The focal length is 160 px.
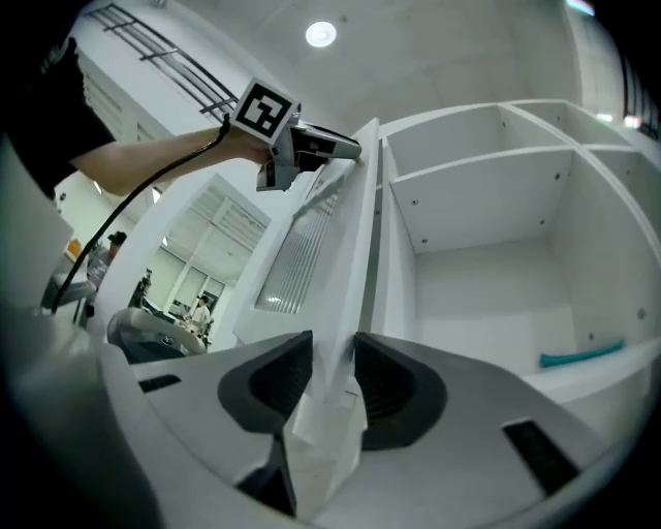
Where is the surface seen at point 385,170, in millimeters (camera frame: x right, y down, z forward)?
(112, -193, 305)

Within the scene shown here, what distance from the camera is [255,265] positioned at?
48.69 inches

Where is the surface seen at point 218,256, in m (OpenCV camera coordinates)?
(-3.136, -0.070, 3.670)

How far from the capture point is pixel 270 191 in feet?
5.625

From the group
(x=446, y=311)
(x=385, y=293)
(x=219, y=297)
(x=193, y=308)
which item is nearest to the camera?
(x=385, y=293)

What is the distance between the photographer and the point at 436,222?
312 millimetres

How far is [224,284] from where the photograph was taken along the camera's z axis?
19.076ft

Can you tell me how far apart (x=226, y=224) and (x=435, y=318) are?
3013 millimetres

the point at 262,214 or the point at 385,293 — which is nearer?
the point at 385,293

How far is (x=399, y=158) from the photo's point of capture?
48.1cm

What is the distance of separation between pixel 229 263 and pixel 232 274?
89.0cm

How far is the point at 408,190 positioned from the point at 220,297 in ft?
24.399

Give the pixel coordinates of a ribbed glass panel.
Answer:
(301, 253)

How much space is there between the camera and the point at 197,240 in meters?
3.055

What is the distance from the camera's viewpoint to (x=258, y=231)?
2.403 m

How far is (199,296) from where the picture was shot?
5.003m

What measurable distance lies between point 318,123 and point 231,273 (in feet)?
16.299

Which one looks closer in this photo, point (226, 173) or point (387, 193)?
point (387, 193)
